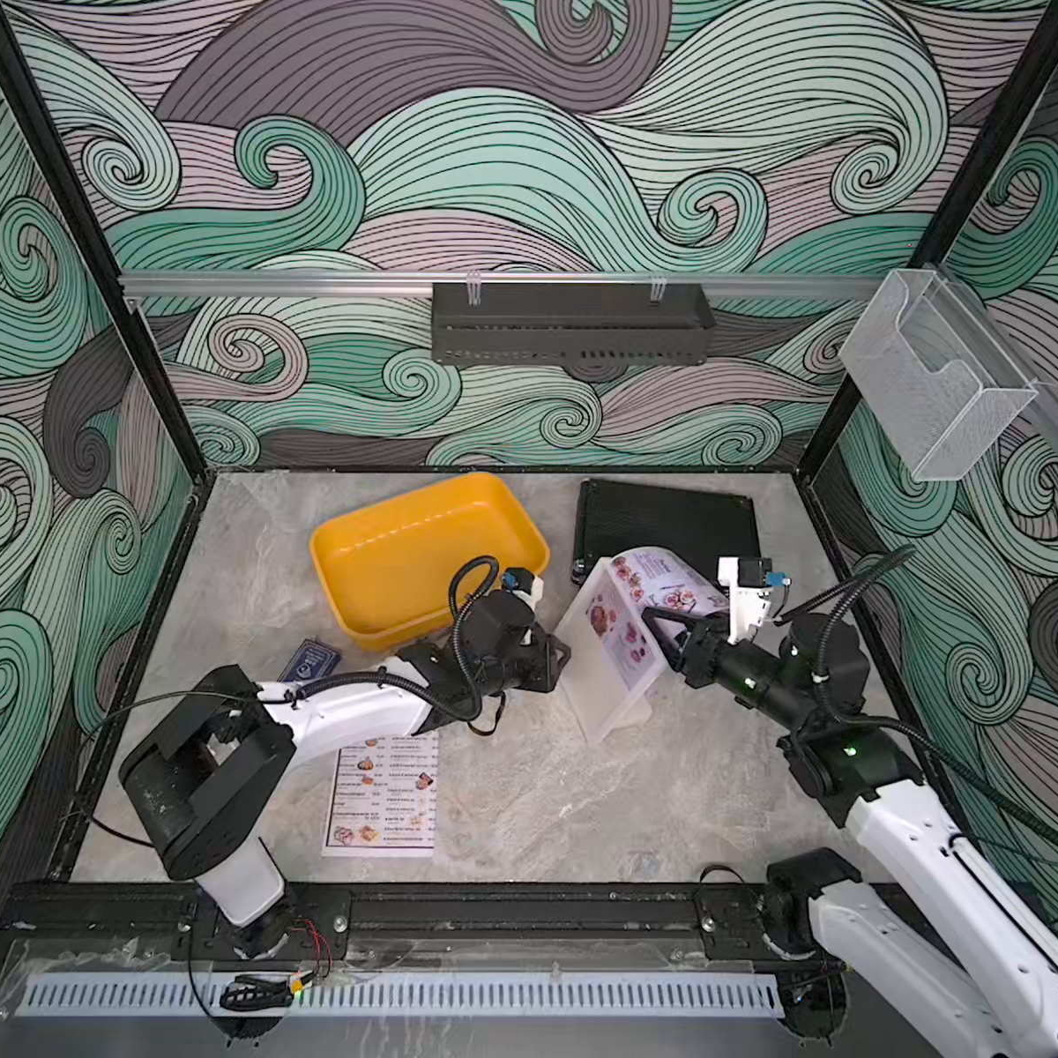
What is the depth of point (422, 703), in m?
0.598
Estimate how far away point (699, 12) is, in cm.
74.5
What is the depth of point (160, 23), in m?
0.751
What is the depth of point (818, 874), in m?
0.658
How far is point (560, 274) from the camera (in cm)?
97.2
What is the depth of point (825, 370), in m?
1.114
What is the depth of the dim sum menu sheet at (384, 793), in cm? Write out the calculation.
Physical size ≈ 14.4 cm
Opposite edges: (330, 793), (438, 793)
Apparent size = 438 - 330 = 108 px
Focal length ≈ 640 px
Distance = focal length * physical size / apparent size = 640 * 14.4 / 108 = 85.3 cm
